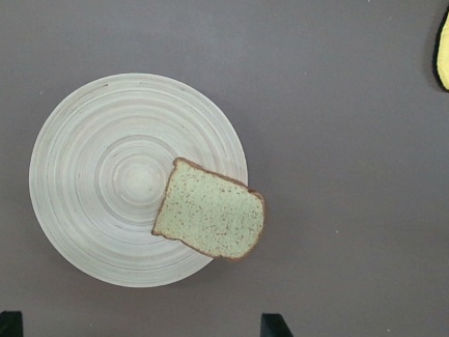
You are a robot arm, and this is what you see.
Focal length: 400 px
Does the plate at x=109, y=143 come before or after the image centre in a right-to-left scan?
after
Which half of the picture (left or right) would you mask so that the part of the plate at x=109, y=143 disappears?
left
